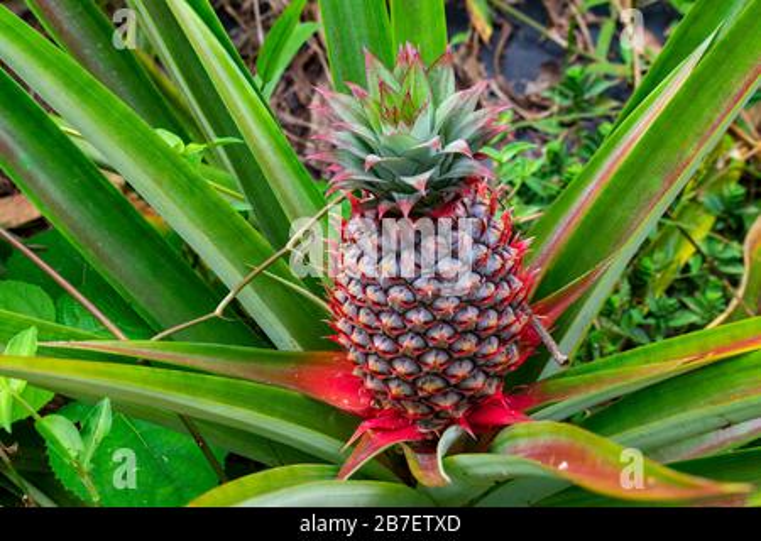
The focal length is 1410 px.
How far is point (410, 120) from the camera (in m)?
0.768
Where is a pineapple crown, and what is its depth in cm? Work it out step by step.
Location: (406, 136)
Endpoints: (312, 158), (503, 109)
Span in the image = √((503 - 312)² + (158 - 109)²) = 197 px
Physical span ≈ 10.8 cm
Distance from the camera = focal length × physical span / span in the image = 1410 × 10.8 / 197 = 77.3 cm
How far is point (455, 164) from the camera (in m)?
0.769
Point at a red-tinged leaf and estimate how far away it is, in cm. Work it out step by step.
Location: (249, 366)
Endpoints: (46, 345), (361, 386)
Span in the image = √((361 - 46)² + (386 - 345)²) = 318 px
Physical span ≈ 18.9 cm
Distance from the camera = focal length × physical span / span in the image = 1410 × 18.9 / 318 = 83.8 cm
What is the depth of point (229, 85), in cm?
83.2
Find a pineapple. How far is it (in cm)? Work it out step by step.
Location: (469, 273)
Endpoints: (401, 49), (438, 435)
Span in the image = √((438 - 401)² + (435 - 49)²) = 388 px
Physical span ≈ 21.7 cm
Distance from the camera = focal length × physical span / span in the image = 1410 × 21.7 / 388 = 78.9 cm
